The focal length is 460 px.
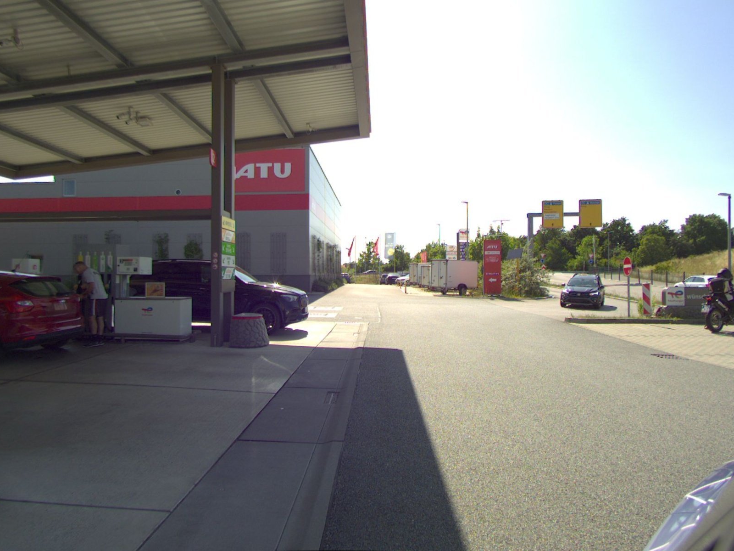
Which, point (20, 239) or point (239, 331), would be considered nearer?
point (239, 331)

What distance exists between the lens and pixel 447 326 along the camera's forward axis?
13654 millimetres

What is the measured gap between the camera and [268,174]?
95.2 ft

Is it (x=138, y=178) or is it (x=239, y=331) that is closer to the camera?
(x=239, y=331)

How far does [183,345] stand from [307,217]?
20529 mm

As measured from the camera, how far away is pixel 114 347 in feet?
28.0

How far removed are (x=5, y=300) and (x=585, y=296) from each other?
75.8 feet

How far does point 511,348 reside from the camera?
381 inches

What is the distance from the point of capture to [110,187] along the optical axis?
2927 cm

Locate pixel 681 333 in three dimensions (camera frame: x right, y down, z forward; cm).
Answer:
(813, 143, 1243)

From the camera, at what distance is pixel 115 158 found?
1481 cm

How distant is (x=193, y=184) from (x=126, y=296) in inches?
835

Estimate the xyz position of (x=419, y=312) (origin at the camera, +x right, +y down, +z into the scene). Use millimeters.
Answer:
(2006, 1383, 18034)

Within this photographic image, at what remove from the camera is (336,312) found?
56.0 ft

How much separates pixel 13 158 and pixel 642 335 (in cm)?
1938

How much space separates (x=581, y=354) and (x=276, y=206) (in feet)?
75.4

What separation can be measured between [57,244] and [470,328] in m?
29.1

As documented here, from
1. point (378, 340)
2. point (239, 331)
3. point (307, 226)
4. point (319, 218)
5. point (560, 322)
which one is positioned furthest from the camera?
point (319, 218)

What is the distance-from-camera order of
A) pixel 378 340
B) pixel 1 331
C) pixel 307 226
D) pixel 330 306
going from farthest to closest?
pixel 307 226 > pixel 330 306 > pixel 378 340 > pixel 1 331

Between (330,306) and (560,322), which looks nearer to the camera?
(560,322)

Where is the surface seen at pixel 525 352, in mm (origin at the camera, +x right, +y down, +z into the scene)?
(3083, 1452, 9177)

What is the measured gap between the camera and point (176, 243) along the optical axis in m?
29.2

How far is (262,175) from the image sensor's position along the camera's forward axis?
29011 mm
